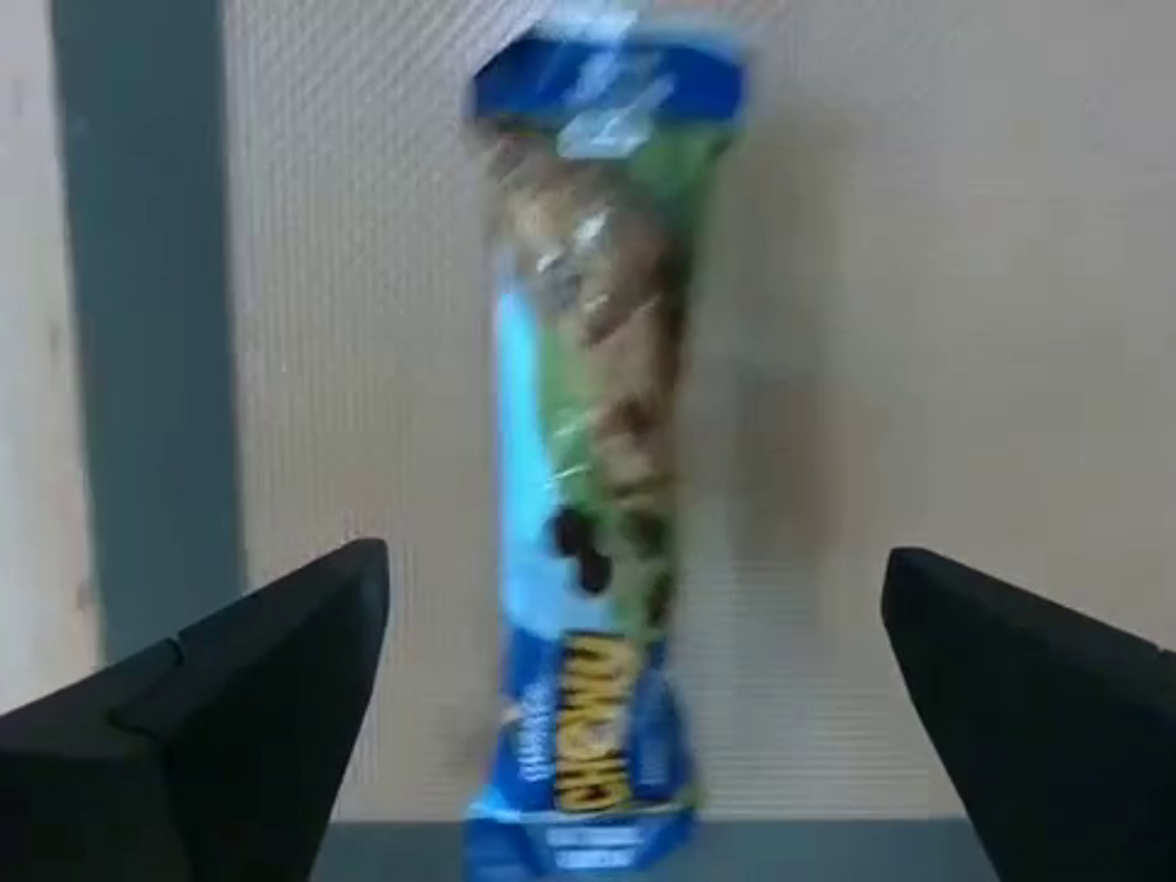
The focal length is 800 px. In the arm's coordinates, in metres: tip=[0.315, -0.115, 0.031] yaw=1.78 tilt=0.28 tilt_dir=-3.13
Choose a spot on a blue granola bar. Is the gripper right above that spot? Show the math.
Blue granola bar: pixel (599, 466)
Going straight down, the gripper lands at: (636, 552)
Gap right in the picture ≈ -0.007 m
Gap up in the picture ≈ 0.015 m
Picture right, in the arm's axes = (cos(yaw), sin(yaw)) = (cos(1.78), sin(1.78)) = (-0.208, 0.978)
Picture up, in the arm's axes = (-sin(yaw), cos(yaw)) = (-0.978, -0.208)
Move = gap right * picture right + gap up * picture up = -0.007 * (-0.208, 0.978) + 0.015 * (-0.978, -0.208) = (-0.013, -0.010) m
New position = tip + move = (0.315, -0.115) + (-0.013, -0.010) = (0.302, -0.125) m
Length of the move = sqrt((-0.013)^2 + (-0.010)^2) = 0.016 m
Lined up (within 0.02 m)? 0.016 < 0.02, so yes
